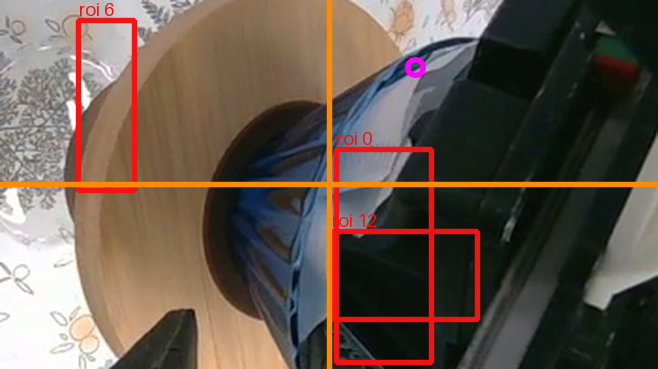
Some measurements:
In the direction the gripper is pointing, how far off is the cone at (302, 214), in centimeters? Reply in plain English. The approach-axis offset between the TCP and the cone at (302, 214) is 1.2 centimeters.
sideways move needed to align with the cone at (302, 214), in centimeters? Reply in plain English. In the left-right direction, the cone at (302, 214) is displaced from the claw by 1.0 centimeters to the right.
